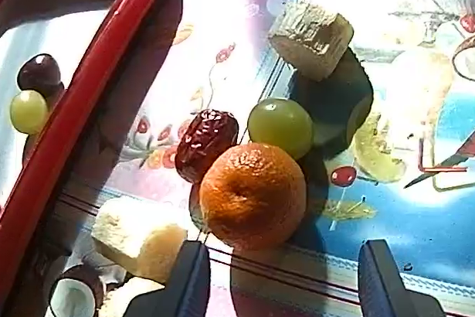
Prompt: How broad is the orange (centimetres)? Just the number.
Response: 3.4

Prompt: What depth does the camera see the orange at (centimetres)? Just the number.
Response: 14.6

